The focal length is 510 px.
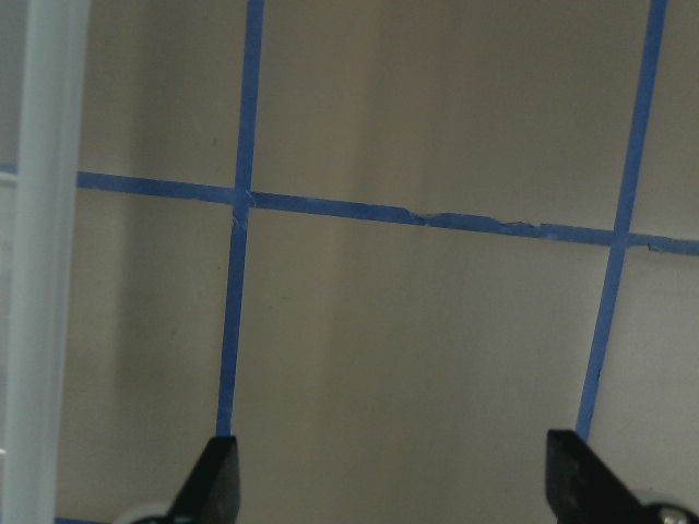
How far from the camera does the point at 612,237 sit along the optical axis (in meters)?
0.32

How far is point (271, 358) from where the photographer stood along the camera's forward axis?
1.089 feet

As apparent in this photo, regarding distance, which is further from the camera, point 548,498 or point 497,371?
point 497,371

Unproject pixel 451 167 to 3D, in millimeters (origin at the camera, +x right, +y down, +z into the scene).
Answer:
(61, -58, 313)

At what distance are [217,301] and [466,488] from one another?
8.30 inches

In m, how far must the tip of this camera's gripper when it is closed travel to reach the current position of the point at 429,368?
0.18

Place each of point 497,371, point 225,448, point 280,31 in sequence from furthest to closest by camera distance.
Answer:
point 497,371, point 280,31, point 225,448

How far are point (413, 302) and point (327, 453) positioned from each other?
119 millimetres

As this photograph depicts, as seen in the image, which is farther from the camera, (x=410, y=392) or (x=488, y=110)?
(x=410, y=392)

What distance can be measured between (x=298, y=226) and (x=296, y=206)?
0.01m

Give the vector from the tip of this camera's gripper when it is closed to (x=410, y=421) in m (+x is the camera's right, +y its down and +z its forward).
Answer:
(0.027, 0.049, 0.179)

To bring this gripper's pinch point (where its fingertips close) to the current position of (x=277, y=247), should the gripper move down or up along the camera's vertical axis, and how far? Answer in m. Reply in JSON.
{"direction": "up", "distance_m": 0.067}

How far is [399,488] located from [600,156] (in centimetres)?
25.3

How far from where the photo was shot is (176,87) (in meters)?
0.30

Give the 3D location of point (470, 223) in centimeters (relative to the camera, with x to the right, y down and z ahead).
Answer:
(7.4, -2.4, 31.9)

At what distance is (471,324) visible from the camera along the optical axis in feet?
1.08

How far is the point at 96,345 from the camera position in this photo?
330 mm

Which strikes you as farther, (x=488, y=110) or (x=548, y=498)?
(x=488, y=110)

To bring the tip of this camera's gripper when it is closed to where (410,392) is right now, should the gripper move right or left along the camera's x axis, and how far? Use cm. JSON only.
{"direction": "right", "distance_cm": 2.7}

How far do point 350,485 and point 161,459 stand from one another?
12.9cm

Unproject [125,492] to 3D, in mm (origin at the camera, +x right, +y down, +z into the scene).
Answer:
(-155, 158, 347)

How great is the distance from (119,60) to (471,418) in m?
0.32

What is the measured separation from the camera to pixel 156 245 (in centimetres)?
31.9

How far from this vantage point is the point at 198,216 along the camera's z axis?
1.039 ft

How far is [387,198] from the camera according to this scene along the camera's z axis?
31.6 cm

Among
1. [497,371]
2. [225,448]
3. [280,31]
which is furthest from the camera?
[497,371]

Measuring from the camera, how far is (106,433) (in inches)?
13.36
